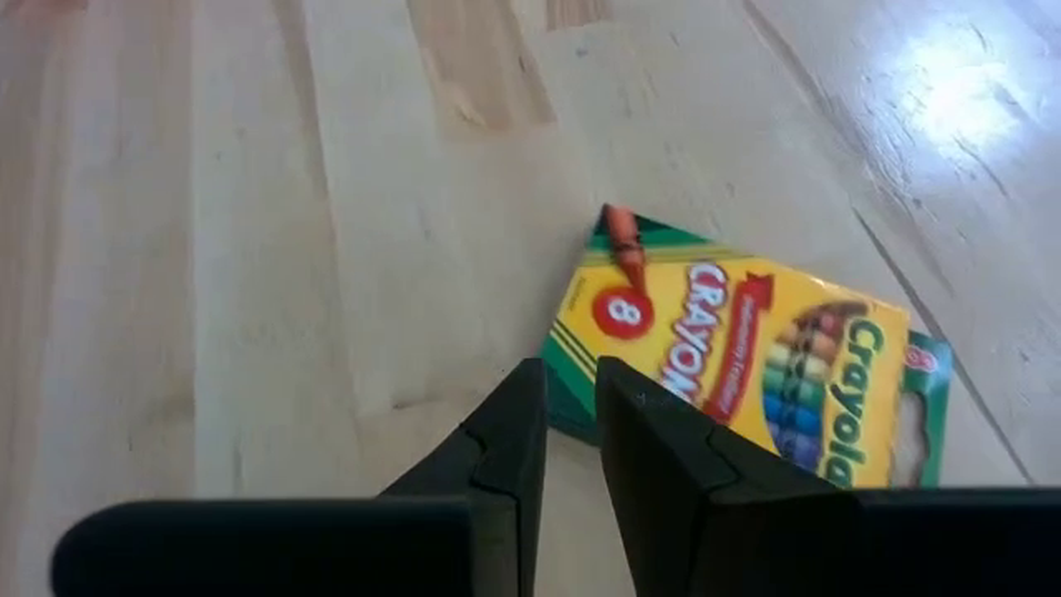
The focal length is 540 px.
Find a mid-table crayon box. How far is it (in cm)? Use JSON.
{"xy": [768, 345], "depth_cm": 14.7}
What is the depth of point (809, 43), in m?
0.21
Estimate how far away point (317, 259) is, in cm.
17.2
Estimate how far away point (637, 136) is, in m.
0.19
